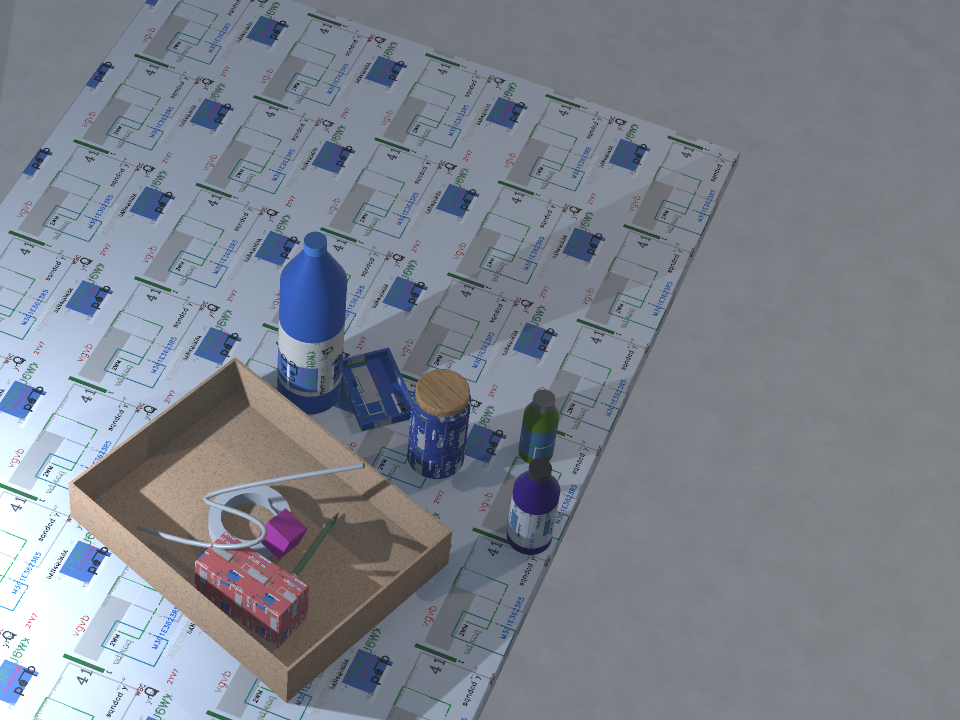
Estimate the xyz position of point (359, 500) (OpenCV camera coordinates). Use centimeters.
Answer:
(-16.1, 18.7, 340.2)

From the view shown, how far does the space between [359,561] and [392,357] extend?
1.108 ft

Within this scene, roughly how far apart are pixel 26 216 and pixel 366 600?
851 millimetres

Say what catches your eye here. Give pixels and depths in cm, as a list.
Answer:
- jar [439,424]: 333.6 cm
- pencil [314,546]: 334.0 cm

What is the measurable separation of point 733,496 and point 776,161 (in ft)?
2.771

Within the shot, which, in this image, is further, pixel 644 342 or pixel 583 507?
pixel 583 507

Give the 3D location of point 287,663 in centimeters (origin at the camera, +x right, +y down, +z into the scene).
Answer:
(-24.4, 38.5, 323.5)

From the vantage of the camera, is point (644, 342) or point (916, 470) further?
point (916, 470)

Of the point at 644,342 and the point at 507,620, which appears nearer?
the point at 507,620

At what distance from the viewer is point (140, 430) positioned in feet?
11.010

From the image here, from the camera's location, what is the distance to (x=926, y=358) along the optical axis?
4.824 m

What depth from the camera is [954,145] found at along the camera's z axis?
5182 mm

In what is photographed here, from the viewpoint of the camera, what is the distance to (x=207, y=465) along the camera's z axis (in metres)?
3.418

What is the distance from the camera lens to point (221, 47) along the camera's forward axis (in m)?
3.916

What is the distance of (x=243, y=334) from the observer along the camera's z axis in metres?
3.567

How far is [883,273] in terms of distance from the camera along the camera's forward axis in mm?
4949

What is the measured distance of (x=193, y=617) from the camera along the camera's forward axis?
10.682 ft

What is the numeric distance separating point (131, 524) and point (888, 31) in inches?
101.76
